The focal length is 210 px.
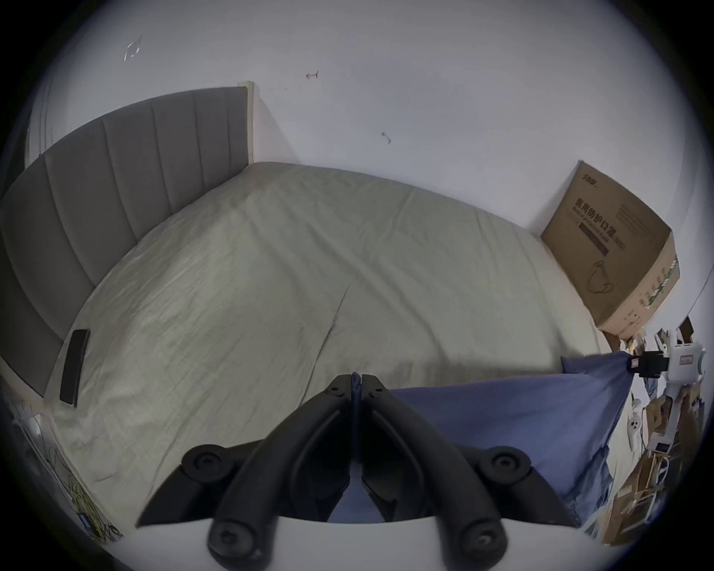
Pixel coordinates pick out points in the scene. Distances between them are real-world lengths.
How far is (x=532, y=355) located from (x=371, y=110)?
2.989 feet

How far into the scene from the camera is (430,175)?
0.780m

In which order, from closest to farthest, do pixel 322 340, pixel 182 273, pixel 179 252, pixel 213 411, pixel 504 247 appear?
pixel 213 411
pixel 322 340
pixel 182 273
pixel 179 252
pixel 504 247

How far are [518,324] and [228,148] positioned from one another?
1038 mm

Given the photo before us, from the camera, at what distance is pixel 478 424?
0.190m

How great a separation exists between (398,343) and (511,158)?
931mm

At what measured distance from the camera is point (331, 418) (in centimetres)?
7.2

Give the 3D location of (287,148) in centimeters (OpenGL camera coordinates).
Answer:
(-30.3, 59.9, -76.0)

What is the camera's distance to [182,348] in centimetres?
21.7

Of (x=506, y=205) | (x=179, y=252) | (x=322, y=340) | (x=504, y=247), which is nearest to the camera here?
(x=322, y=340)

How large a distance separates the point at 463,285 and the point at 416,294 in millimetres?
124

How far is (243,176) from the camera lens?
25.32 inches

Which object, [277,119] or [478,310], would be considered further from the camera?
[277,119]

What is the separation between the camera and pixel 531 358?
298mm

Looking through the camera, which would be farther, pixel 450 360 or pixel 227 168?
pixel 227 168

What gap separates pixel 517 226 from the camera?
77.9cm

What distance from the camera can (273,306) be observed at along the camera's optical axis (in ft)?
0.964

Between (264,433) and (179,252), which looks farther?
(179,252)

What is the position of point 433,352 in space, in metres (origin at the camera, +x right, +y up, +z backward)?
(0.111, -0.097, -0.285)

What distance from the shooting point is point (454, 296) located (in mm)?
375

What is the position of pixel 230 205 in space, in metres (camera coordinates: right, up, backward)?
(-0.343, 0.218, -0.479)

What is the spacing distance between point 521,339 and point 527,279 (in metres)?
0.264

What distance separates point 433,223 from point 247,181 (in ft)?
2.039
